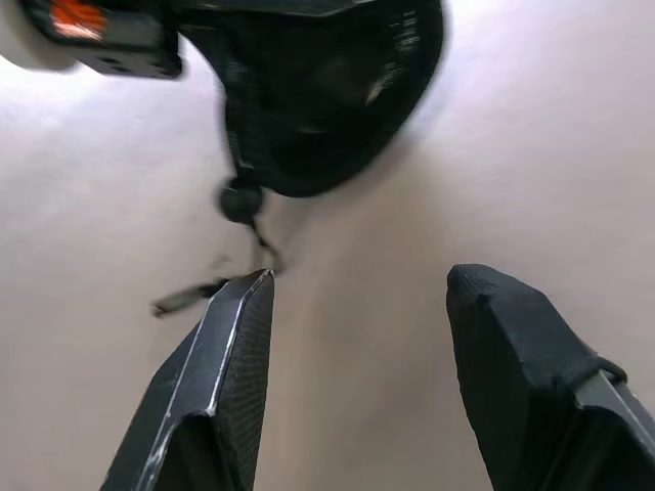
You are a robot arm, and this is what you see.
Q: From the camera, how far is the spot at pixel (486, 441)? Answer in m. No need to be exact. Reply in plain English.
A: The camera is separated from the spot at pixel (486, 441) by 0.07 m.
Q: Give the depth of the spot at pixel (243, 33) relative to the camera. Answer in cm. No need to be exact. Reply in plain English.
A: Relative to the camera, the spot at pixel (243, 33) sits at a depth of 12 cm.
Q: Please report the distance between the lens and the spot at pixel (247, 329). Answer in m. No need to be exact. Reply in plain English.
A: The spot at pixel (247, 329) has a depth from the camera of 0.07 m.
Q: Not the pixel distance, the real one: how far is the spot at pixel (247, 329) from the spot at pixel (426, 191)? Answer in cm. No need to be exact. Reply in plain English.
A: Measured in 3D, the distance from the spot at pixel (247, 329) to the spot at pixel (426, 191) is 11 cm.
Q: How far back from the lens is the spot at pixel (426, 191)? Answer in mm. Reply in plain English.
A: The z-distance from the camera to the spot at pixel (426, 191) is 159 mm.
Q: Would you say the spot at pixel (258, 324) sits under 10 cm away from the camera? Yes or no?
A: Yes
